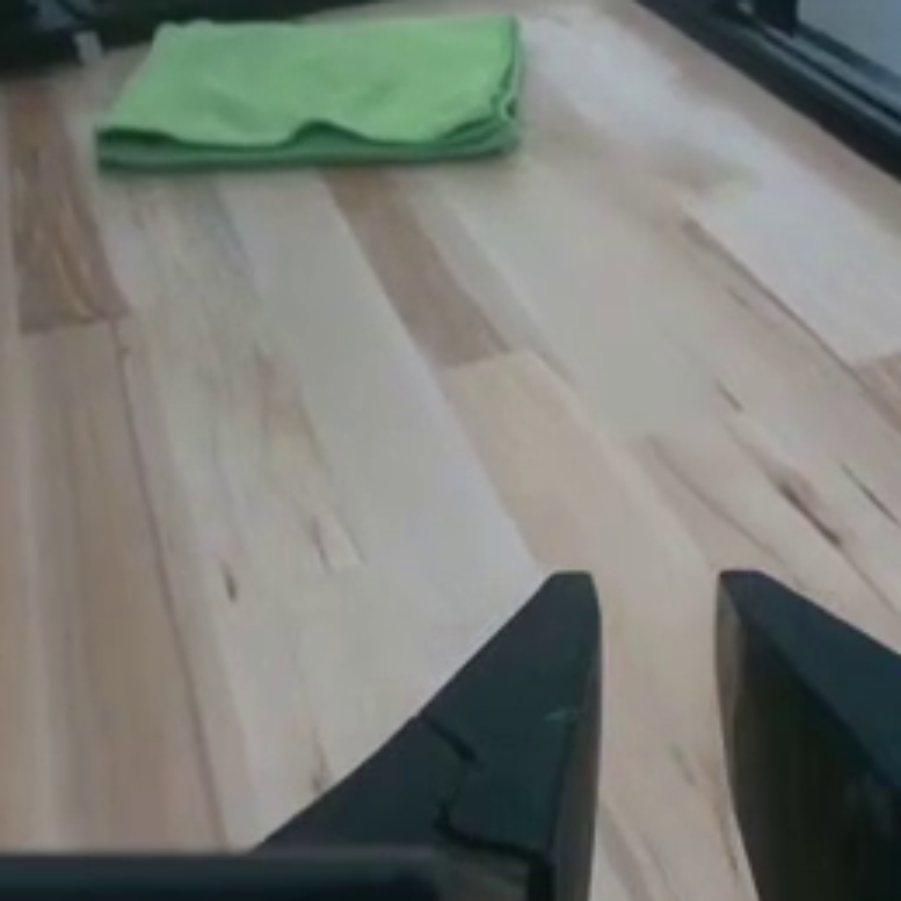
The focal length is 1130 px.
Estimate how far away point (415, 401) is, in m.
0.378
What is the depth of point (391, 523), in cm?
33.3
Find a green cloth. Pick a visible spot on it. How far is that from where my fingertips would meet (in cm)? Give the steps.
Where the fingertips would meet: pixel (655, 608), depth: about 10.9 cm
Green cloth: pixel (370, 92), depth: about 54.7 cm
Ahead = object depth - fingertip depth = 54.7 - 10.9 = 43.8 cm
Right of the fingertips: about -9.5 cm
Down from the fingertips: about -17.5 cm
Straight-line distance = sqrt(ahead^2 + right^2 + down^2) = sqrt(43.8^2 + (-9.5)^2 + (-17.5)^2) = 48.1 cm
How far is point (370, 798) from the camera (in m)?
0.063
